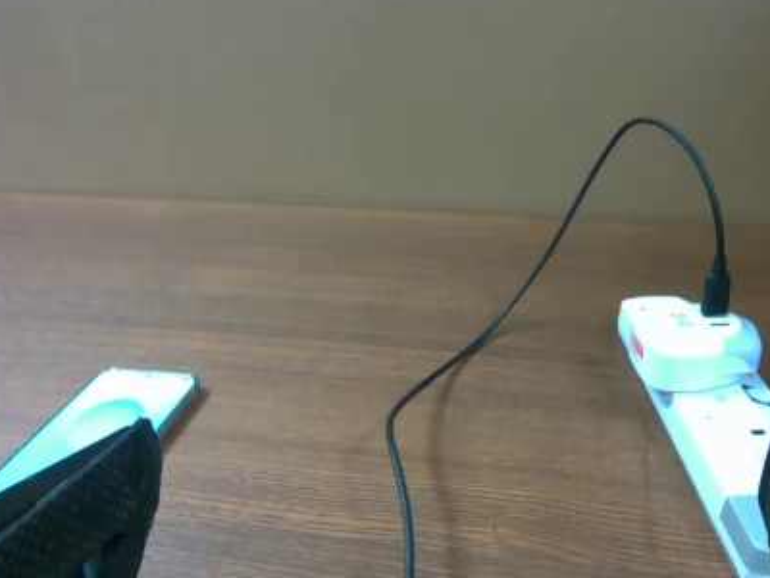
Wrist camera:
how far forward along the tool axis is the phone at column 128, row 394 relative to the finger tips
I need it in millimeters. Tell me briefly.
Looks like 226 millimeters.
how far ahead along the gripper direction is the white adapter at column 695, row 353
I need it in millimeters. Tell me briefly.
About 216 millimeters, forward only.
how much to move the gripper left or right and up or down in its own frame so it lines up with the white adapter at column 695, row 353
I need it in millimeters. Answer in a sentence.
You'd move 129 millimeters right and 136 millimeters down.
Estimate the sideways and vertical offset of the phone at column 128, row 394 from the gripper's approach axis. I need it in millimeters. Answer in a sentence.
Shift 203 millimeters left and 175 millimeters down.
